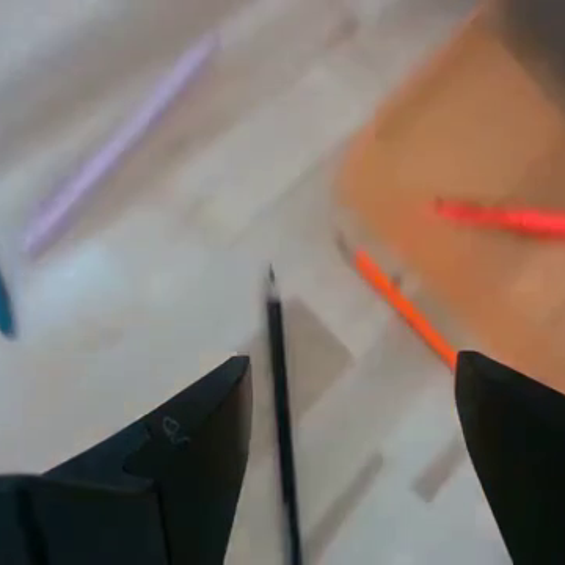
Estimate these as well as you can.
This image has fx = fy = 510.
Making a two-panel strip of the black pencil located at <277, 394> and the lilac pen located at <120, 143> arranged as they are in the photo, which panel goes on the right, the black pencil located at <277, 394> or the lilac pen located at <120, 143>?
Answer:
The black pencil
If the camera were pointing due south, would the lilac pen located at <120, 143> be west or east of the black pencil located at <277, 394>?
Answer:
East
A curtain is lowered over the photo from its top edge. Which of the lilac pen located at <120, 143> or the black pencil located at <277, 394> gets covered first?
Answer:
The lilac pen
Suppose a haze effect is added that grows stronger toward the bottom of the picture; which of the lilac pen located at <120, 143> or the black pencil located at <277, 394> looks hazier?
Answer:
The black pencil
